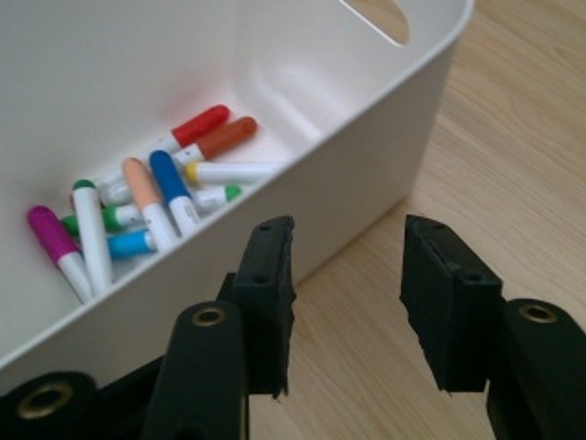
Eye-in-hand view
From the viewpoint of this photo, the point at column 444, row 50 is 14 centimetres away.
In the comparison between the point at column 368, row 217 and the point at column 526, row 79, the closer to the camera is the point at column 368, row 217.
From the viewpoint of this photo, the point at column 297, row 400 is 24 centimetres away.
